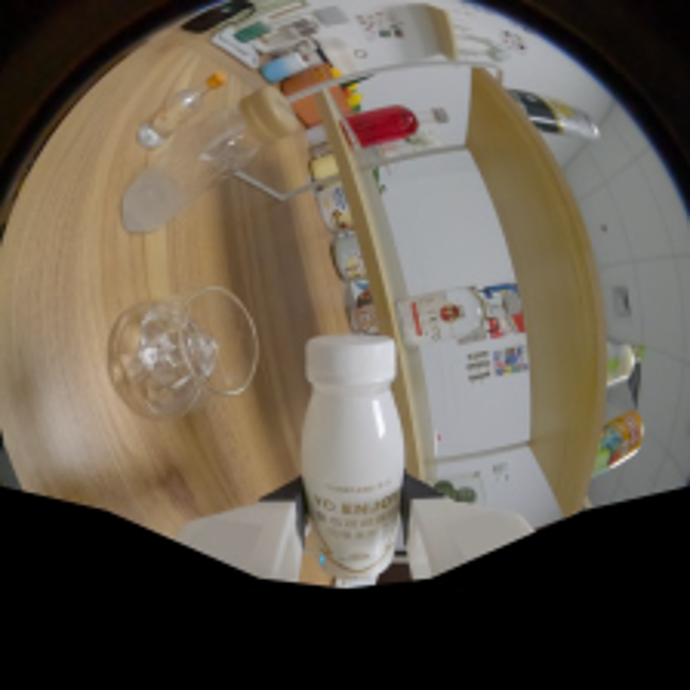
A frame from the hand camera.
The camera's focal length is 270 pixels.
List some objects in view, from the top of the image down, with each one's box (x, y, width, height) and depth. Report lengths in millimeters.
1. red bottle: [345, 105, 74, 43]; 170 mm
2. small glass jar: [317, 182, 34, 49]; 548 mm
3. small glass jar: [333, 228, 34, 52]; 577 mm
4. small glass jar: [345, 280, 34, 56]; 590 mm
5. clear glass cup: [108, 286, 151, 133]; 115 mm

